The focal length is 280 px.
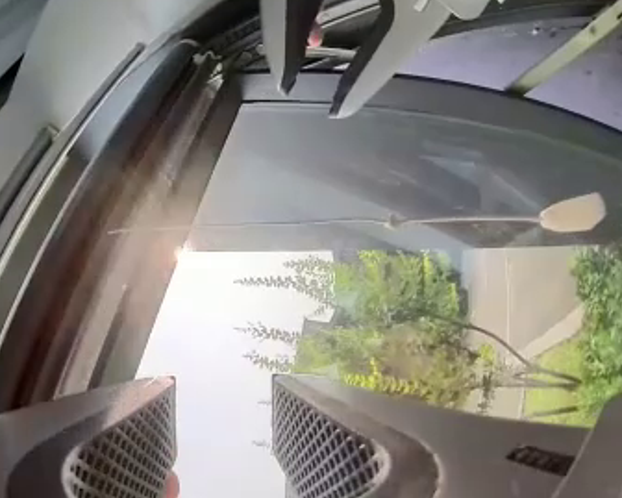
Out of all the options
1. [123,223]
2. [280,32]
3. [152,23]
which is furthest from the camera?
[152,23]

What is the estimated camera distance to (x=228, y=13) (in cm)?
32.0

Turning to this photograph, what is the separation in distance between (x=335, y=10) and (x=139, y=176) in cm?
31.5

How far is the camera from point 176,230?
0.297 m

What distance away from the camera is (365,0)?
0.278 m

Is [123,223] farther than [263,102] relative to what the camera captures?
No

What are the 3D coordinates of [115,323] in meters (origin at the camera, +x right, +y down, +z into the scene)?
(-0.188, 0.077, 0.226)

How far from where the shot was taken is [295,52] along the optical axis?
15.4cm

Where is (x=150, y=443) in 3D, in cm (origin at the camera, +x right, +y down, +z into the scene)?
(-5.5, 7.4, 8.1)

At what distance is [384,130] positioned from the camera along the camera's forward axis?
40.4cm

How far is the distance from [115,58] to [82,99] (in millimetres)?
205

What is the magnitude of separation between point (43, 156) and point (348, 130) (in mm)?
879

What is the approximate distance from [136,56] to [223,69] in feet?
0.545

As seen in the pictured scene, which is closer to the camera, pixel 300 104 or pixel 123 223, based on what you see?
pixel 123 223

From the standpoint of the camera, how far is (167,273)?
0.283 meters

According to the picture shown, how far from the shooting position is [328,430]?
7.6cm

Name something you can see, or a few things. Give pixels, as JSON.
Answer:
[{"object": "greyer band", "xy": [447, 161]}]

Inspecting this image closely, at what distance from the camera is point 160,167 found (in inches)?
10.95
